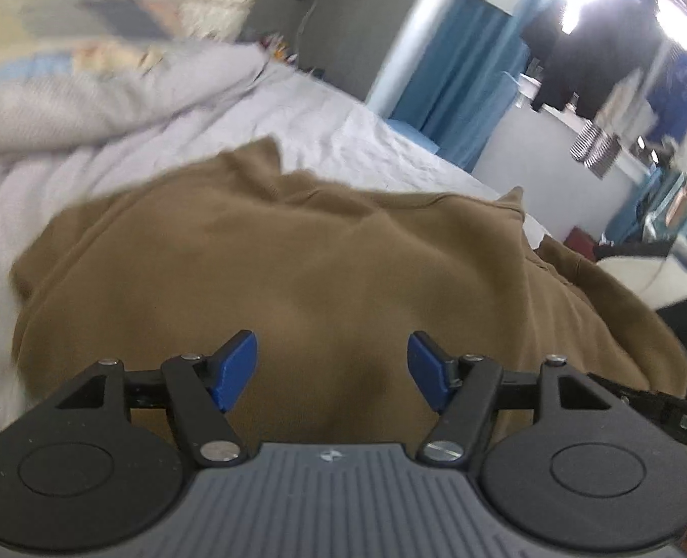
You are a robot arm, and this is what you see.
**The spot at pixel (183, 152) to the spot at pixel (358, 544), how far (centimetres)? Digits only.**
50.5

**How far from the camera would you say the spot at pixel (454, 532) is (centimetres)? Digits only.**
4.4

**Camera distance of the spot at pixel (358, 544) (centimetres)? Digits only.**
4.3

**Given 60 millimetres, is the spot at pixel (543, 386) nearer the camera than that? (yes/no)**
no

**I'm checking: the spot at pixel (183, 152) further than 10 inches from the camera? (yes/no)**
yes

